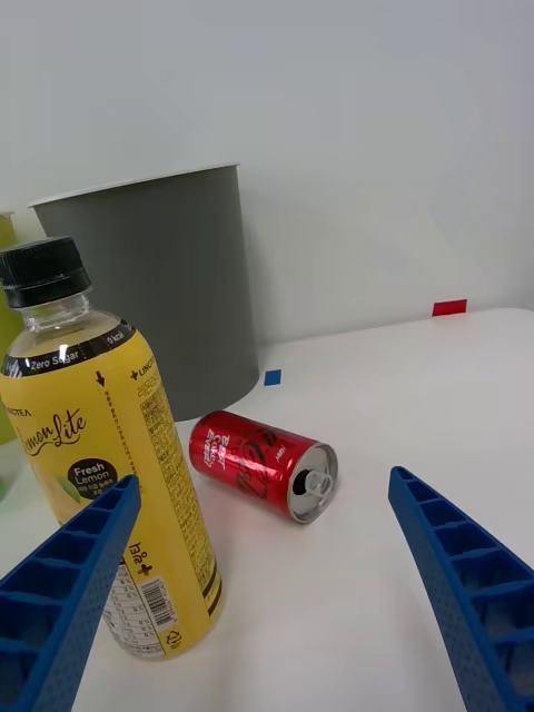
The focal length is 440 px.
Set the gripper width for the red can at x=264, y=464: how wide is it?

4.9 cm.

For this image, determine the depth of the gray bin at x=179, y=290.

39.2 cm.

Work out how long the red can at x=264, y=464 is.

11.4 cm.

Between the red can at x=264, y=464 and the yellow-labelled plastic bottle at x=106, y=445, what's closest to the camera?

The yellow-labelled plastic bottle.

